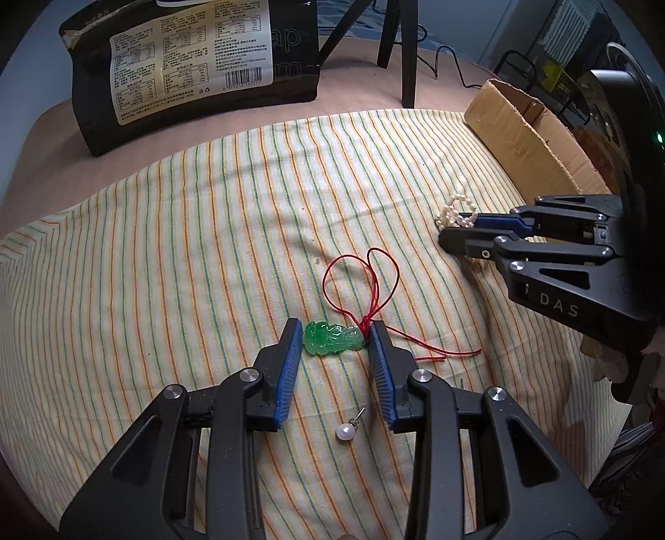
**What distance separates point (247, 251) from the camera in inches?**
5.2

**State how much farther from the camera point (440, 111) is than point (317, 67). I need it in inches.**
1.6

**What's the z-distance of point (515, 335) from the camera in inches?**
5.4

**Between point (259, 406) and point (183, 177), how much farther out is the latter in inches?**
3.1

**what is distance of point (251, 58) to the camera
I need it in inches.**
6.1

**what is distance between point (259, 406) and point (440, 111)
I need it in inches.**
11.7

